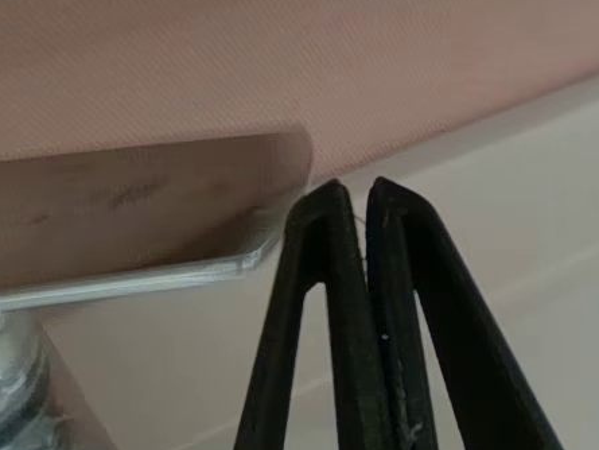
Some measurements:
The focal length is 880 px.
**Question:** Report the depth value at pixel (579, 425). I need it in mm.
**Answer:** Looks like 323 mm.

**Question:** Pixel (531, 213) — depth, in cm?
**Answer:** About 34.9 cm from the camera.

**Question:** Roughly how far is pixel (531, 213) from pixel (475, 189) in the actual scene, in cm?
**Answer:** That's roughly 3.6 cm.

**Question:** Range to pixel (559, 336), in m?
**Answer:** 0.355 m from the camera.

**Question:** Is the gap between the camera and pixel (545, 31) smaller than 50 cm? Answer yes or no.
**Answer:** yes

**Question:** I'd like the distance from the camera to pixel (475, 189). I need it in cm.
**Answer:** 32.7 cm or so.

